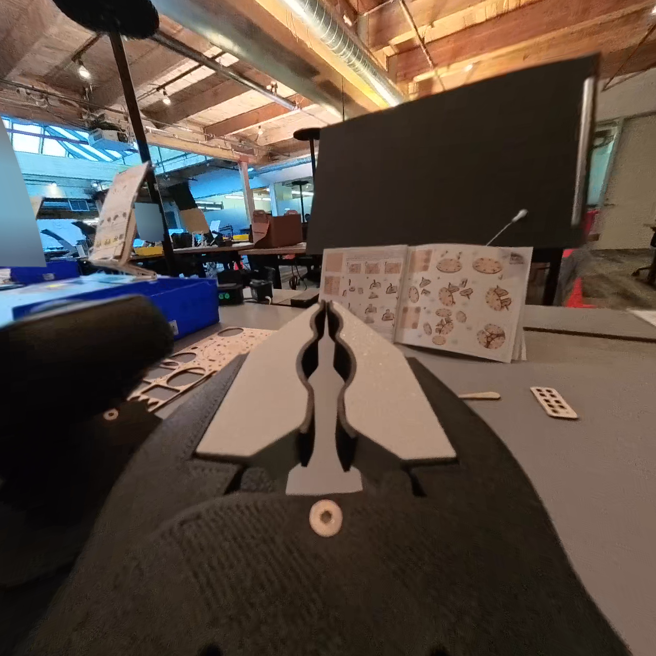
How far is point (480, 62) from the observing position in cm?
457.0

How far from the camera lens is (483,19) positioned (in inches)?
148.83

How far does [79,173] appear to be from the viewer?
196.21 inches

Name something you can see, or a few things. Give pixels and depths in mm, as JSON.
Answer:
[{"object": "open instruction booklet", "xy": [443, 301], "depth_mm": 429}, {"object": "punched-out wooden sheet", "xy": [199, 358], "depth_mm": 467}, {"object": "little wooden stick", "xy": [479, 395], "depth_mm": 316}, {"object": "blue bin", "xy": [177, 301], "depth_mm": 544}]

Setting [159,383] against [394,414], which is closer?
[394,414]

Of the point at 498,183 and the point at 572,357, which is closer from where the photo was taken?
the point at 572,357

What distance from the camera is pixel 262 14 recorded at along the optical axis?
2631 millimetres

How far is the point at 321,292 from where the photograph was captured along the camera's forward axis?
56.8 centimetres

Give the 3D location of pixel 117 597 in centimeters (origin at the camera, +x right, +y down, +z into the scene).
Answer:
(-3.1, 4.0, 4.1)

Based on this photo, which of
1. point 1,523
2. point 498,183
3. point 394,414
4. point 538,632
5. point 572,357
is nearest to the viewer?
point 538,632

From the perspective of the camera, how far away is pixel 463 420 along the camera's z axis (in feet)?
0.239

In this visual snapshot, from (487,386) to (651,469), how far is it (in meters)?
0.140

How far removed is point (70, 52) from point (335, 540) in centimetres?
601.6

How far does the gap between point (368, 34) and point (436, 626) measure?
5.257m

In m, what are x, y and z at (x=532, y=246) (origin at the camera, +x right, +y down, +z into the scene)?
(0.313, -0.124, 0.421)

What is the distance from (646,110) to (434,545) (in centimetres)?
793.6

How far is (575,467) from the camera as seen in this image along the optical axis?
22.5cm

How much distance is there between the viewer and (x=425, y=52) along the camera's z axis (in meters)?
3.495
